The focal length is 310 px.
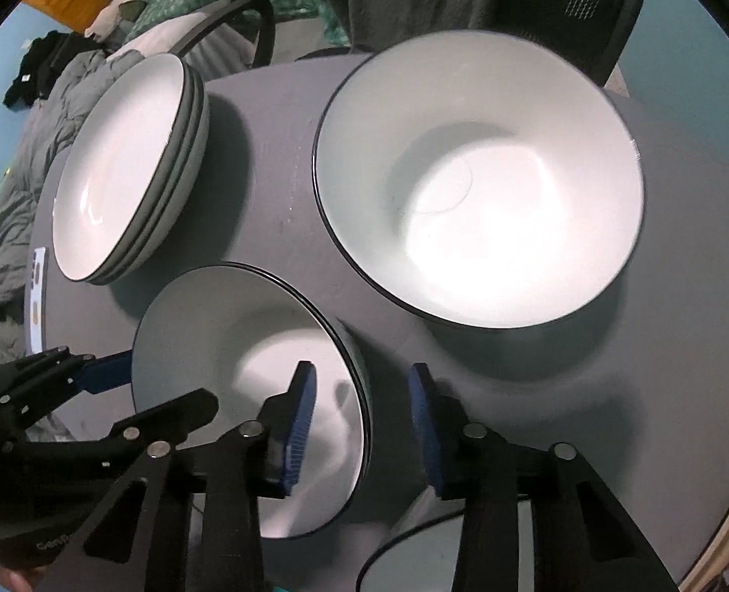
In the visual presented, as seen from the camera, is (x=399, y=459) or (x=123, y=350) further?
(x=123, y=350)

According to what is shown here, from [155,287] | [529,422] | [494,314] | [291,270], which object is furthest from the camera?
[155,287]

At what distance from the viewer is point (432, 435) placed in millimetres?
82

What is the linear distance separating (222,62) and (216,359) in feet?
3.69

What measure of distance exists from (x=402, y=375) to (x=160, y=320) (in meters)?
0.11

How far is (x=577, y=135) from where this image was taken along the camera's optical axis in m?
0.09

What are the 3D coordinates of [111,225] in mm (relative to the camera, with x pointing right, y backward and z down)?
(-200, -182, -56)

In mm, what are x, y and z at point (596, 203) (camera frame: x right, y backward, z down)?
(84, -85, -33)

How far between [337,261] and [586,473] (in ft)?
0.44

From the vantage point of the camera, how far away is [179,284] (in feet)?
0.34

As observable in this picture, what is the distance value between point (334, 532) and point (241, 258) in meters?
0.17

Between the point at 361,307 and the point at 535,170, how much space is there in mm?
104

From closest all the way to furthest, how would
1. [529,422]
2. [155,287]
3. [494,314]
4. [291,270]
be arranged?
[494,314] < [529,422] < [291,270] < [155,287]

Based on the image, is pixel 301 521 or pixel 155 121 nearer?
pixel 301 521

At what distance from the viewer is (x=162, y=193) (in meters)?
0.13

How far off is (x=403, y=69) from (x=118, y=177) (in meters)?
0.24

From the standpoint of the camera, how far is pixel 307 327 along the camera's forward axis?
5.69 inches

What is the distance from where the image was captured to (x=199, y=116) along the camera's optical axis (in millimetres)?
134

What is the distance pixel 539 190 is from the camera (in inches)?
4.60

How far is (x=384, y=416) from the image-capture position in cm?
14.2

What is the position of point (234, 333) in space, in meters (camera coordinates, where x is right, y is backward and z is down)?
(-0.064, -0.144, 0.019)

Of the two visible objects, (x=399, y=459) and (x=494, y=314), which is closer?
(x=494, y=314)

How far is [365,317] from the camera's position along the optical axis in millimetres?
146
